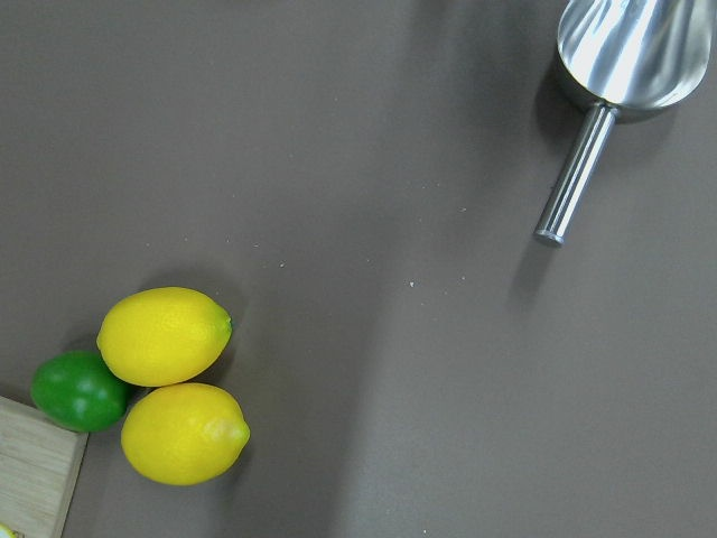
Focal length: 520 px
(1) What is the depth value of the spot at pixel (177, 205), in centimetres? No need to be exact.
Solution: 40
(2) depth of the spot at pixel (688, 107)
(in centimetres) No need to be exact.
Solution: 36
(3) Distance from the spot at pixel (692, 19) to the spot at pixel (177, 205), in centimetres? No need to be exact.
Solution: 38
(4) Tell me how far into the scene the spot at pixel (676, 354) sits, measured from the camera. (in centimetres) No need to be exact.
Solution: 35
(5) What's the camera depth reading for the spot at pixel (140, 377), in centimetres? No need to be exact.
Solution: 34
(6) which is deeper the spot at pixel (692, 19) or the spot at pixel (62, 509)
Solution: spot at pixel (62, 509)
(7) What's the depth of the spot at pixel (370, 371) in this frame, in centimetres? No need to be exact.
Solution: 37
